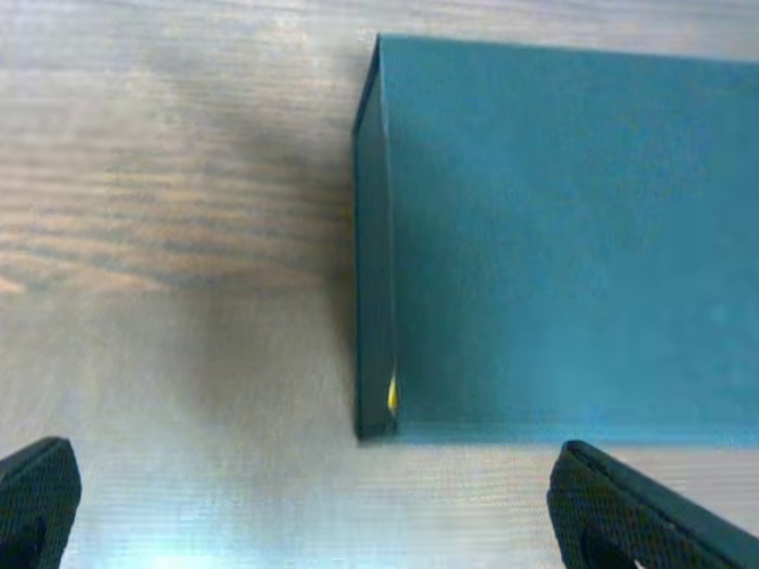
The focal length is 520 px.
- Up/down to aim the gripper at the box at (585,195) (camera frame): up
- the box lateral side relative to the gripper: right
- forward reach from the gripper tips to the box (cm): 14.3
